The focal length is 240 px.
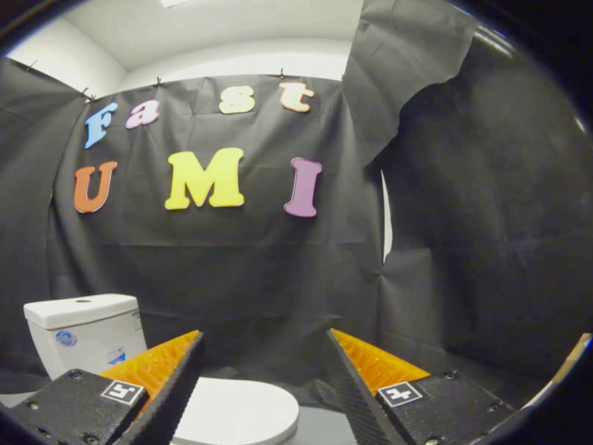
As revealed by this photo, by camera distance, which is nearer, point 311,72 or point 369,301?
point 369,301

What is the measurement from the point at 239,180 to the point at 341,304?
2.720 feet

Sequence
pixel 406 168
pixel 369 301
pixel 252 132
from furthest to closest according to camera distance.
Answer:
pixel 252 132 > pixel 369 301 > pixel 406 168

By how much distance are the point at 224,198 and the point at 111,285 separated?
843 mm

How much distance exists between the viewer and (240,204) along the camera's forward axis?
108.0cm

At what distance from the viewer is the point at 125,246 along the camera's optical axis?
98.4 centimetres

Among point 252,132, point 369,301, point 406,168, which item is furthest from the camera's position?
point 252,132

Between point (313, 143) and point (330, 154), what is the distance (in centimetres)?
11.0

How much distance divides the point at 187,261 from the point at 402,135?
3.708ft

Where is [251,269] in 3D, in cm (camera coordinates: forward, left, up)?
(106.7, 20.6, -25.2)

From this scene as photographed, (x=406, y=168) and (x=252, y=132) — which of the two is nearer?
(x=406, y=168)

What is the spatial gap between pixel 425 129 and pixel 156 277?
1357 mm

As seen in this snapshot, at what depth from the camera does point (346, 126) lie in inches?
45.79

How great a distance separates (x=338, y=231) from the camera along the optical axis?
1084 mm

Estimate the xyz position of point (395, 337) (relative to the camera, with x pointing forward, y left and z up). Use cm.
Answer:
(71.4, -38.0, -47.0)

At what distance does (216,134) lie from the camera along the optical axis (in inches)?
44.42

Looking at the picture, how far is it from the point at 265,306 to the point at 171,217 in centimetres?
68.0

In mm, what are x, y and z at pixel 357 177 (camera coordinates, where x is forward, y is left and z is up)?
(1074, -289, 245)

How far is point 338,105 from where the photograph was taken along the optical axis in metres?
1.197

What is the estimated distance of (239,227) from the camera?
3.519 ft

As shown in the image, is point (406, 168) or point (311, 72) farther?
point (311, 72)

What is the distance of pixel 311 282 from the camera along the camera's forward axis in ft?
3.541

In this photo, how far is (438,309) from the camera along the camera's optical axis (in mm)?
603
